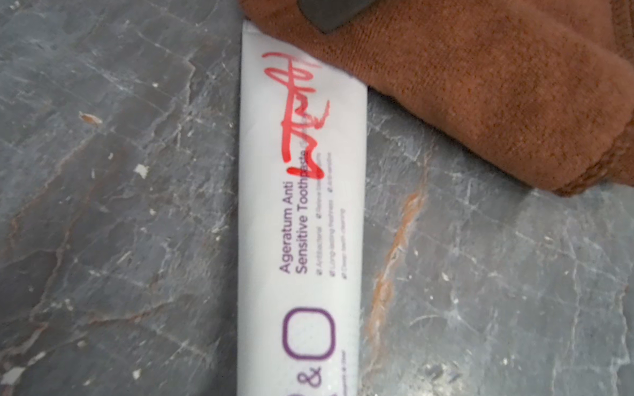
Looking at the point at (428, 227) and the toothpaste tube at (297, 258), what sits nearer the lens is the toothpaste tube at (297, 258).
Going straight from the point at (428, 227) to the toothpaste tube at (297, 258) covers 0.056 m.
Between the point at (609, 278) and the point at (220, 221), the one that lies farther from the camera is the point at (609, 278).
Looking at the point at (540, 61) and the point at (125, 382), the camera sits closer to the point at (125, 382).
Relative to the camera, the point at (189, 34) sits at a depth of 0.138 m.
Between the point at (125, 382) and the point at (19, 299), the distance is 0.037 m.
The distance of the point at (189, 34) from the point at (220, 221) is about 0.071 m.
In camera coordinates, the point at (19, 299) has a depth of 0.091 m.
